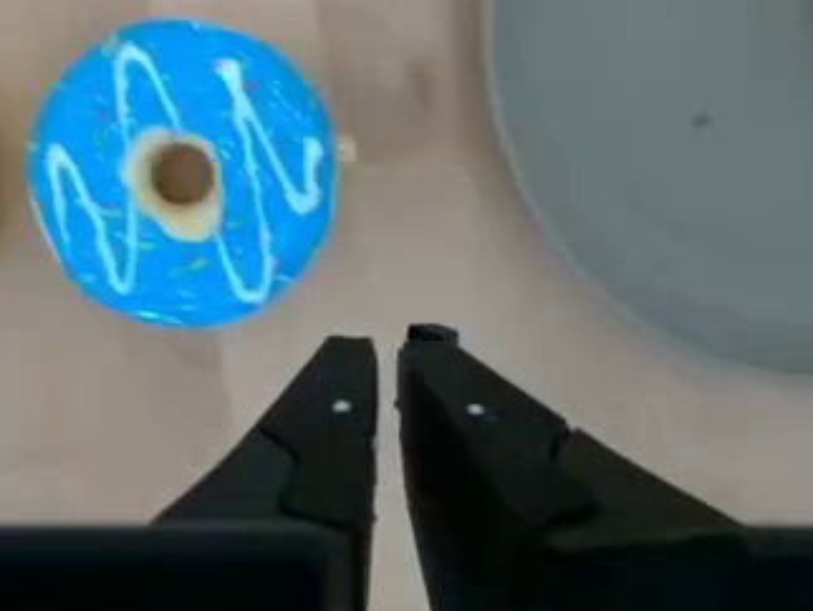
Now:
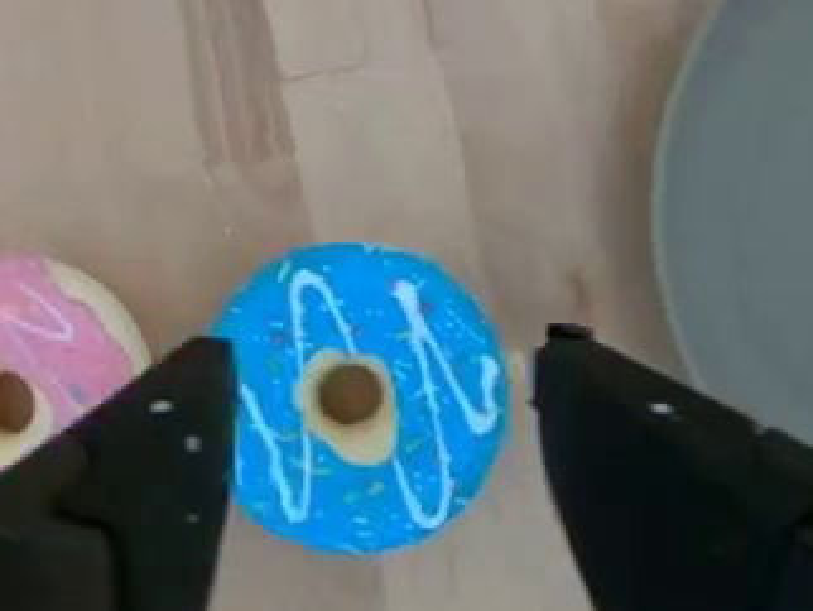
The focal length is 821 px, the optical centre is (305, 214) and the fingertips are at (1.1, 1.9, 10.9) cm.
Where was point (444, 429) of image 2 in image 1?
[265, 208]
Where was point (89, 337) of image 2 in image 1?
out of view
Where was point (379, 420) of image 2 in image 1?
[210, 200]
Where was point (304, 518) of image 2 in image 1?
[130, 291]
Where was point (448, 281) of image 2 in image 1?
[279, 63]
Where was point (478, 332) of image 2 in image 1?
[304, 113]
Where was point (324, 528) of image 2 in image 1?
[150, 301]
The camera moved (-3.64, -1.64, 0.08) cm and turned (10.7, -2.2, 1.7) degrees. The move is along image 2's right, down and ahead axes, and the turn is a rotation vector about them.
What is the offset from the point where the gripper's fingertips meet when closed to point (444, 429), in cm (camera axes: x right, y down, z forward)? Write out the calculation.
In image 1: (265, 208)
Lens distortion: small
With the camera's turn undone = (265, 208) rotated by (-10.7, 2.2, -1.7) degrees = (298, 364)
Shift in x = 298 - 444 = -146 px
Pixels from centre = 298 - 305 = -7 px
Depth = (focal length * move right - pixels from centre * move ahead) / shift = (821 * (-3.64) - (-7) * 0.08) / (-146) = (-2988.44 - (-0.56)) / (-146) = -2987.88 / (-146) = 20.5 cm
Right of the camera = (x - centre x) * depth / focal length = (444 - 305) * 20.5 / 821 = 3.5 cm
Down from the camera = (y - centre y) * depth / focal length = (429 - 214) * 20.5 / 821 = 5.4 cm
Offset = (right, down, depth) - fingertips = (3.5, 5.4, 20.5) - (1.1, 1.9, 10.9) = (2.4, 3.5, 9.6) cm
If I closed now, would that point be between the fingertips? no
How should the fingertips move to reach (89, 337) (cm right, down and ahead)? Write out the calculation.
In image 1: out of view, so can't triangulate
Depth: about 21.3 cm
Right of the camera = (x - centre x) * depth / focal length = (89 - 305) * 21.3 / 821 = -5.6 cm
Down from the camera = (y - centre y) * depth / focal length = (337 - 214) * 21.3 / 821 = 3.2 cm
Offset = (right, down, depth) - fingertips = (-5.6, 3.2, 21.3) - (1.1, 1.9, 10.9) = (-6.7, 1.3, 10.4) cm
If I closed now, would that point be between the fingertips? no
